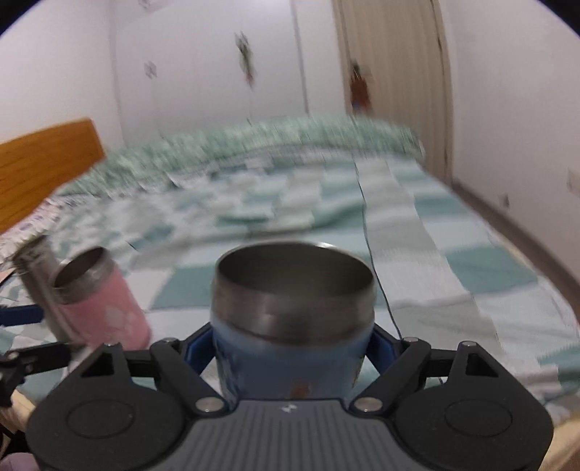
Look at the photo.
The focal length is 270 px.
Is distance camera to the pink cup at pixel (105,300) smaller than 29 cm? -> yes
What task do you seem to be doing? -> I seem to be picking up or stacking cups on a table.
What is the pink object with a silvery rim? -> It looks like a pink cup with a metallic-looking upper part.
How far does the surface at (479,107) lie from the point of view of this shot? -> 134.7 cm
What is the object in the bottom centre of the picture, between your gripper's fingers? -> It is a pale blue cup-like container with a dark silvery upper part.
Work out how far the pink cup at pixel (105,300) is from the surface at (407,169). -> 76.4 cm
